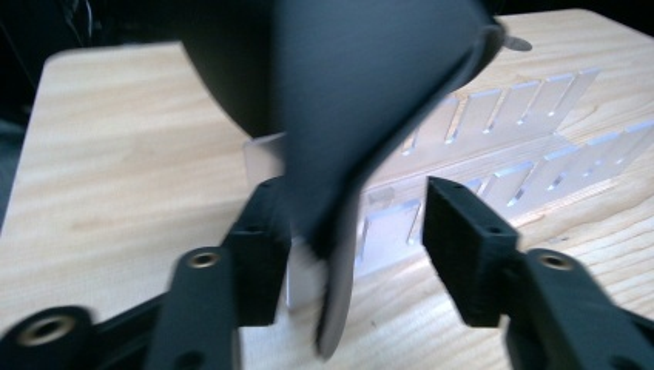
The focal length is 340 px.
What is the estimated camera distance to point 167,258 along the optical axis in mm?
242

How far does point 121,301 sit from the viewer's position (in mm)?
200

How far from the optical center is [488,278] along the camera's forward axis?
7.7 cm

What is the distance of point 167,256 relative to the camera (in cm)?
24.3

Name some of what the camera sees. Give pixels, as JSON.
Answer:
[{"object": "clear plastic rack", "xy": [494, 145]}]
